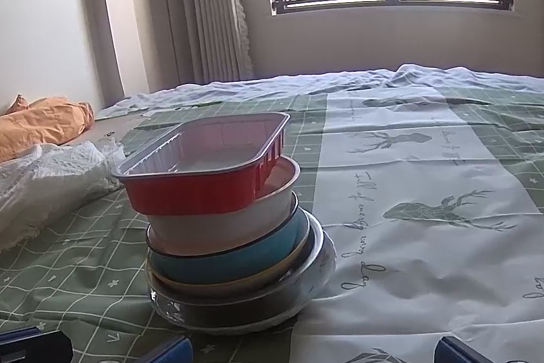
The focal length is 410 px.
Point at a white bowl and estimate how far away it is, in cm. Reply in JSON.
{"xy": [190, 236], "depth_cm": 30.2}
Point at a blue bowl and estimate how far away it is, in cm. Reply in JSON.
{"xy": [226, 266], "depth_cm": 31.5}
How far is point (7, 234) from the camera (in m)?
0.52
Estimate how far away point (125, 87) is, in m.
1.76
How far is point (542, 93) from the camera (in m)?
1.06
